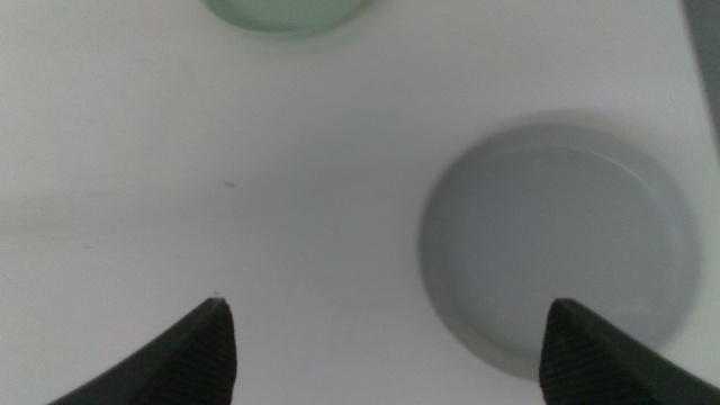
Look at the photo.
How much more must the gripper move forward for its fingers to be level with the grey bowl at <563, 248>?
Approx. 22.8cm.
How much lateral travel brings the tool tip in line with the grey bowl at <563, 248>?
Right by 13.6cm.
